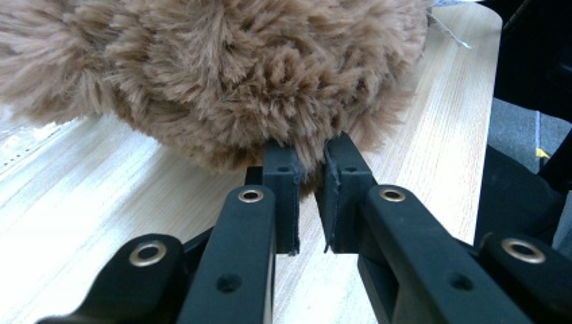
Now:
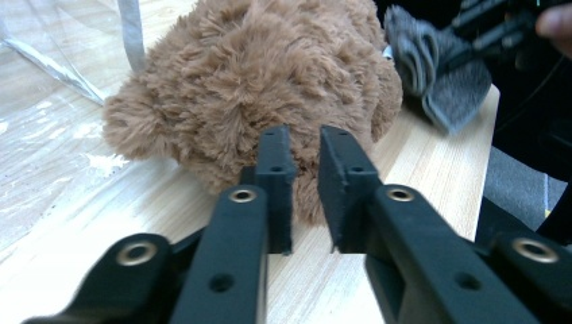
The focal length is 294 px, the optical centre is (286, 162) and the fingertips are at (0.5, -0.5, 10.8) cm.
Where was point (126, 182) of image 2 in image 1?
[53, 155]
